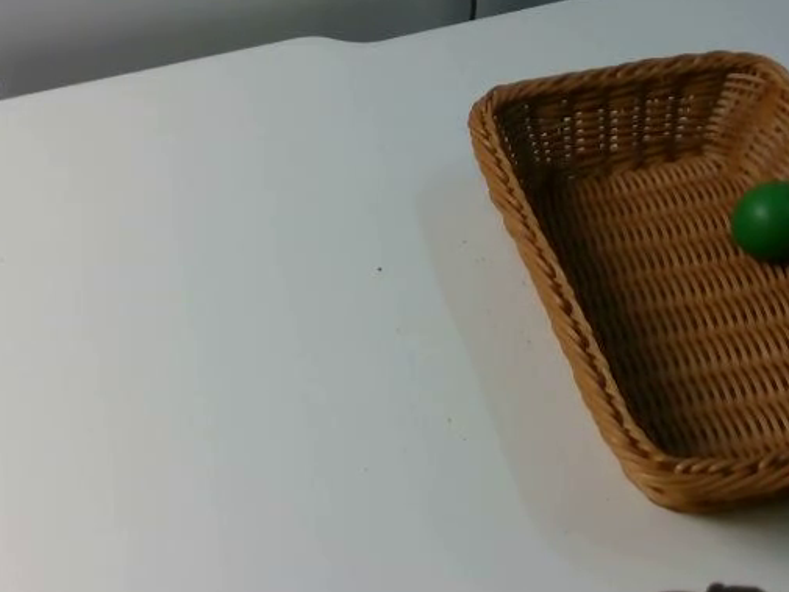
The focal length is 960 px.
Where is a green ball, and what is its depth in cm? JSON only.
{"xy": [775, 213], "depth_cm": 51.3}
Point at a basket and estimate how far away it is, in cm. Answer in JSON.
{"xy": [703, 349], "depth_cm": 50.5}
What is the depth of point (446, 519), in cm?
45.9
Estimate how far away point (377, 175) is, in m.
0.630
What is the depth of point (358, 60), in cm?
72.0
